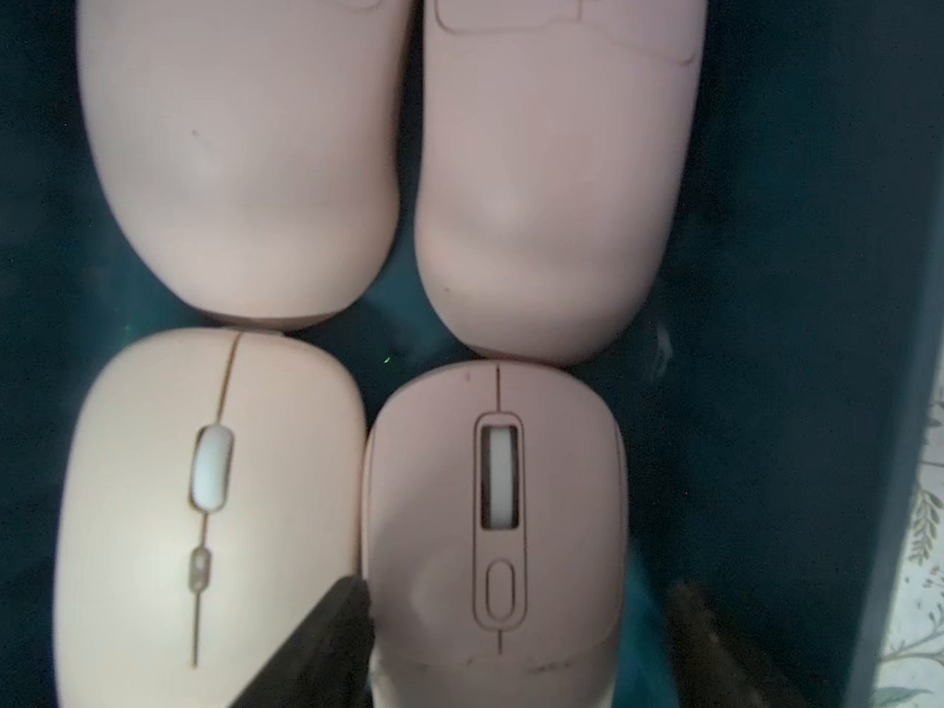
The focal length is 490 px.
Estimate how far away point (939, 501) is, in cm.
14.9
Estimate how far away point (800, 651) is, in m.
0.08
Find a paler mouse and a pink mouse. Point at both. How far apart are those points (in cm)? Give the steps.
Paler mouse: pixel (201, 509), depth ≈ 9.4 cm
Pink mouse: pixel (494, 493), depth ≈ 9.3 cm
Offset across the image ≈ 5.6 cm
Depth offset = 9.4 − 9.3 = 0.1 cm
Straight-line distance = √(offset across the image² + depth offset²) = √(5.6² + 0.1²) = 5.6 cm
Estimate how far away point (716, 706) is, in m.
0.08
